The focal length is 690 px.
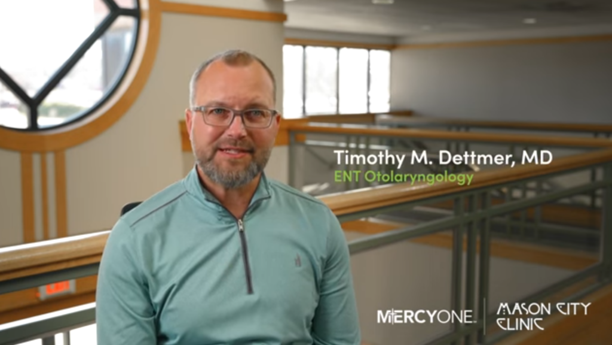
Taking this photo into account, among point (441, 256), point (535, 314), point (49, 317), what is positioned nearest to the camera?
point (49, 317)

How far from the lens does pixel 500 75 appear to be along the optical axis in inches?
478

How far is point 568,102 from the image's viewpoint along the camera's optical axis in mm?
11391

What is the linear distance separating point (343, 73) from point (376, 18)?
3.02 m

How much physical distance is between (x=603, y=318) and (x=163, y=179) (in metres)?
3.17

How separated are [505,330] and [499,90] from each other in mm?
9408

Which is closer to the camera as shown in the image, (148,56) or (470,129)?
(148,56)

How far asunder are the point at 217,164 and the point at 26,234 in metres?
3.62

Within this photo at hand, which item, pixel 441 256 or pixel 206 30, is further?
pixel 206 30

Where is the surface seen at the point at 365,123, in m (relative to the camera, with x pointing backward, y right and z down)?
(-12.42, 1.07, -0.89)

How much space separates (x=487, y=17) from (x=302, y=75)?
3522 mm

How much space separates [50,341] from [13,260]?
0.73ft

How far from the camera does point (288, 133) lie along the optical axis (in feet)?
19.2

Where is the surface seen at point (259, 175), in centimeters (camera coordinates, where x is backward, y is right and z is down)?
(-146, -10, 1)

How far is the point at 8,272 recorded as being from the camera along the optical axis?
1.38 metres

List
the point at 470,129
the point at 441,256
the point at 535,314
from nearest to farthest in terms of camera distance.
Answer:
the point at 441,256
the point at 535,314
the point at 470,129

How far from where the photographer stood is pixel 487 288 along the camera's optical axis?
324cm

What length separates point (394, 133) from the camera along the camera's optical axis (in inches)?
209

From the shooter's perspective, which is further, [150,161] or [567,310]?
[150,161]

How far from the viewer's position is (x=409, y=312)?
3176mm

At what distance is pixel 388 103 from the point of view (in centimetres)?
1369

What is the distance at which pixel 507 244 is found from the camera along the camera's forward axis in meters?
4.11

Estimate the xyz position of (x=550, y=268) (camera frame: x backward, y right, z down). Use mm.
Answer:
(-4176, 1477, 577)
